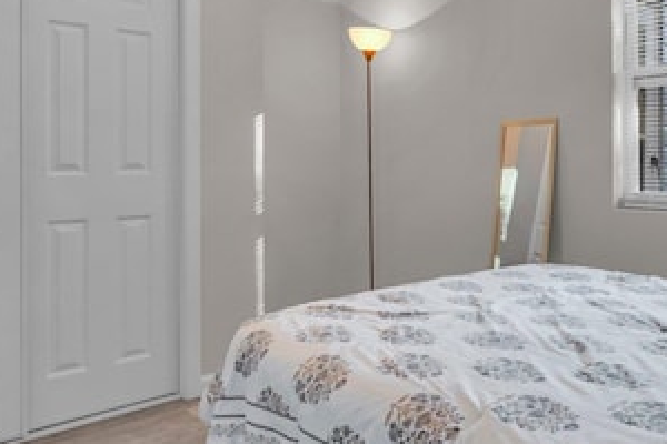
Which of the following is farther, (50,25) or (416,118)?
(416,118)

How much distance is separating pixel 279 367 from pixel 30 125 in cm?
184

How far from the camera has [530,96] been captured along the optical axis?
3237 mm

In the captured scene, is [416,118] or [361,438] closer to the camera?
[361,438]

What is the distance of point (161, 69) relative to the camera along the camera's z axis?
3200mm

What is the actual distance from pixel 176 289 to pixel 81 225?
1.76 ft

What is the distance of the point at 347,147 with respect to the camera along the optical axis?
15.0 ft

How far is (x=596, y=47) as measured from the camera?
2895 millimetres

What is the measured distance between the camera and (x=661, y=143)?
9.21 ft

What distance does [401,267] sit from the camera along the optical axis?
13.7 ft

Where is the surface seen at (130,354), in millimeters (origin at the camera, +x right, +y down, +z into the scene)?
(-884, 579, 3254)

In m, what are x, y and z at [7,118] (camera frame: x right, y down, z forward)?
(-1.26, -0.43, 2.85)

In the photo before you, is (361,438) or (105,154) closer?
(361,438)

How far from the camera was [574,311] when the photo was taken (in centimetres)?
184

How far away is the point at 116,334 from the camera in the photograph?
3.21 meters

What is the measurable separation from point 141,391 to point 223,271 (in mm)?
635

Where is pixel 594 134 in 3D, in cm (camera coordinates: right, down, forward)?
(124, -42, 295)

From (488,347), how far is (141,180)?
2109mm

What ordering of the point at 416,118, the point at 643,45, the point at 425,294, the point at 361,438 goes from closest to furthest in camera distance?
the point at 361,438, the point at 425,294, the point at 643,45, the point at 416,118

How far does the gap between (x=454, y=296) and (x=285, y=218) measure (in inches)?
98.7

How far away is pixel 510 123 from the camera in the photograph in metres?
3.35

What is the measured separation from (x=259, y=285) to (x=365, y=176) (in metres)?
1.14

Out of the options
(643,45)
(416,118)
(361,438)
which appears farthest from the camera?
(416,118)
